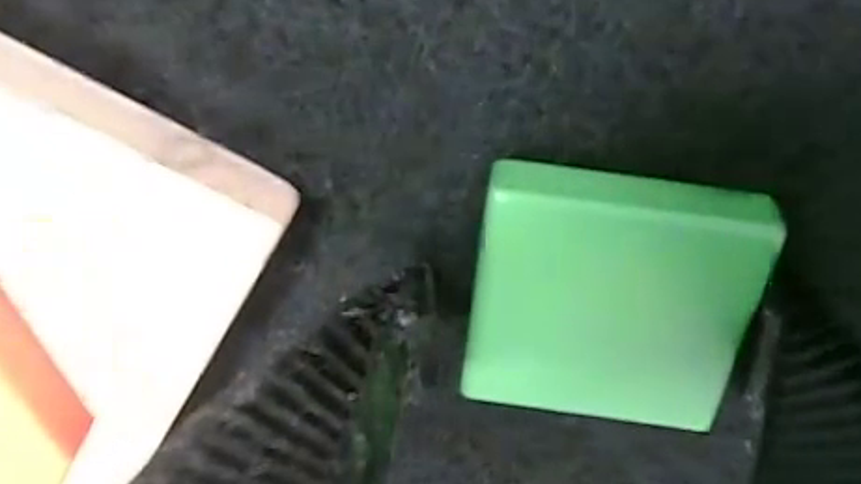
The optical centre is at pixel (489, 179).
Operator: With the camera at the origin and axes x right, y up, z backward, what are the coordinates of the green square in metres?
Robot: 0.016, -0.013, -0.105
